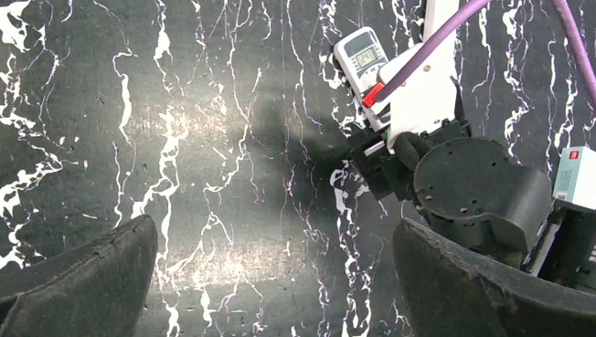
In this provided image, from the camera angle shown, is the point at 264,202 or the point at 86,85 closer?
the point at 86,85

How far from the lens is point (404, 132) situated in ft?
1.069

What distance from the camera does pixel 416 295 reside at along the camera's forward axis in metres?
0.126

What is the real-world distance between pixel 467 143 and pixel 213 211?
0.808ft

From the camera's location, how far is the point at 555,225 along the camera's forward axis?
0.897 ft

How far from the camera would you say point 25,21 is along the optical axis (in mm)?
328

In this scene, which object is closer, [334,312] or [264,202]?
[264,202]

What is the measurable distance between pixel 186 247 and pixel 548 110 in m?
0.558

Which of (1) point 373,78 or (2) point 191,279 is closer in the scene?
(2) point 191,279

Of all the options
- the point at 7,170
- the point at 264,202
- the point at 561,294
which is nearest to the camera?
the point at 561,294

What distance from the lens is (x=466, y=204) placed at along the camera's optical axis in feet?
0.764

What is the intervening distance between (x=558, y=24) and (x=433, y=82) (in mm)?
439

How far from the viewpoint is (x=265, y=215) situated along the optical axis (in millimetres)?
418

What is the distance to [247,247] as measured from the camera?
410mm

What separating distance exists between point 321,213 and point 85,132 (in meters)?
0.253

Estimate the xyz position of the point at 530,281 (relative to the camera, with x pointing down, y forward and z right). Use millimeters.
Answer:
(25, 90, 52)

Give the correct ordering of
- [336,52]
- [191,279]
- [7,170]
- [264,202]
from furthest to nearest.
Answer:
1. [336,52]
2. [264,202]
3. [191,279]
4. [7,170]

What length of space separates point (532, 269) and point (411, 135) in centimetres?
12.6

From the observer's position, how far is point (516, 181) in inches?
8.88

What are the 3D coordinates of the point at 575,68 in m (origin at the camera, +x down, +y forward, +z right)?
(-0.157, 0.634, 0.432)

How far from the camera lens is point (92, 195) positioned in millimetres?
349

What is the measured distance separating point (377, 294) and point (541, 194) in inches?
11.40

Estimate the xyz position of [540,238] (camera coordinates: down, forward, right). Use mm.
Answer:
(47, 270, 163)
